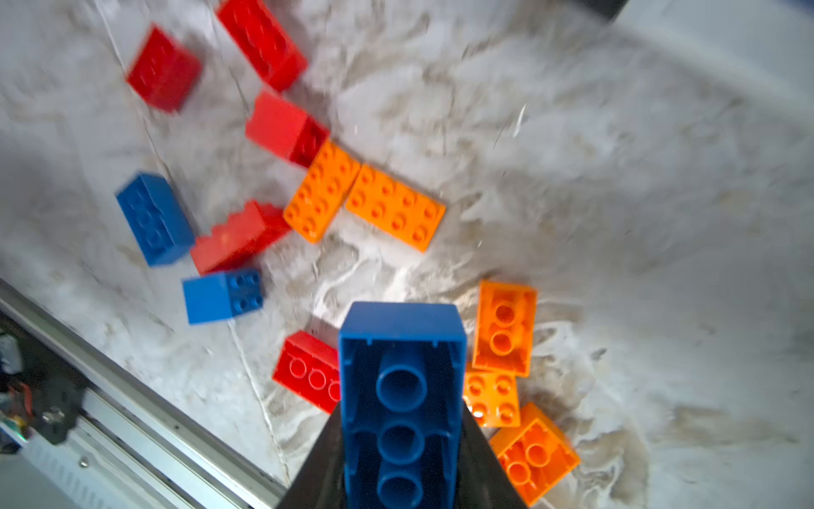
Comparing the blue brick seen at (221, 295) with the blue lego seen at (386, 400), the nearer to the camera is the blue lego.
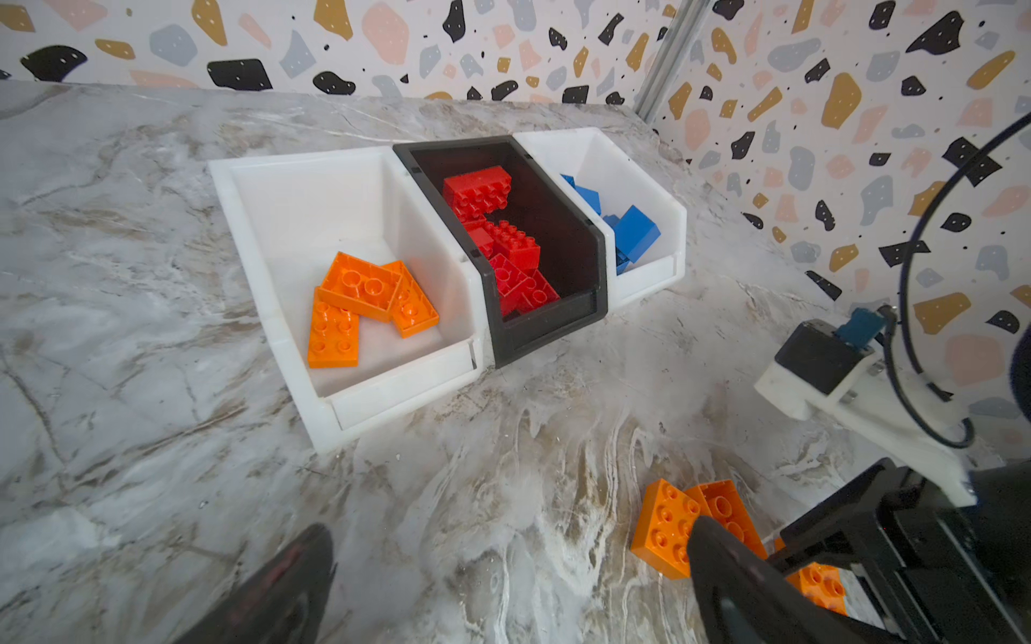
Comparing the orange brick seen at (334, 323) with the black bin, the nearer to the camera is the orange brick.
